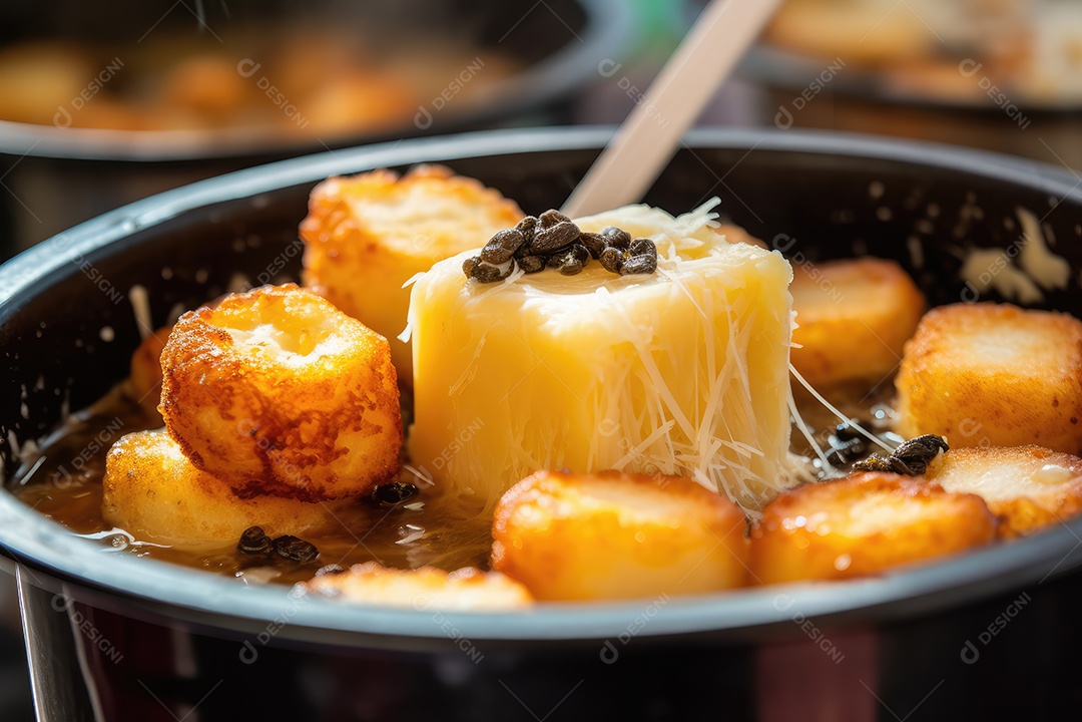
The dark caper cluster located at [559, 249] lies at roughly 30.6 cm from the camera.
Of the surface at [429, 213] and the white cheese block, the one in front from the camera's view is the white cheese block.
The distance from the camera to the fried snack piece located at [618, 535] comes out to 25.5 cm.
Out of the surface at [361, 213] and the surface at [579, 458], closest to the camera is the surface at [579, 458].
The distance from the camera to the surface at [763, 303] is 30.1 cm.
